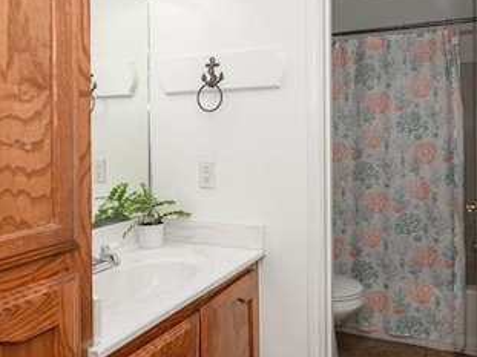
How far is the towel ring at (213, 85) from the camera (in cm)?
166.9
